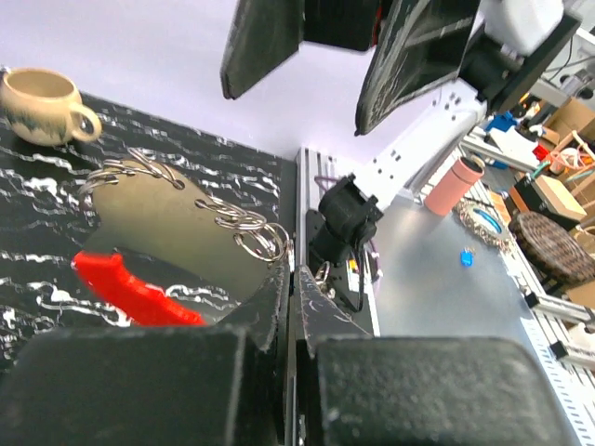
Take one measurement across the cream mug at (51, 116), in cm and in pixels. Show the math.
Physical size ≈ 11.4 cm
Edge pixels: (51, 71), (51, 145)
Apparent size = 145 − 71 = 74 px
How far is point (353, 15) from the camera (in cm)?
18.4
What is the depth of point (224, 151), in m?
0.720
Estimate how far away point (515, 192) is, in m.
2.507
